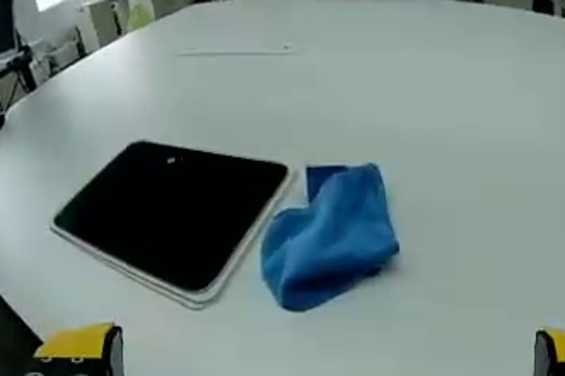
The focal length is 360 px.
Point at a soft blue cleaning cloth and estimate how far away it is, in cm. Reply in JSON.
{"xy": [318, 248], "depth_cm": 23.9}
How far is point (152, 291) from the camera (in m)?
0.25
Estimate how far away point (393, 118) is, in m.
0.41
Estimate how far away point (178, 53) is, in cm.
73.6
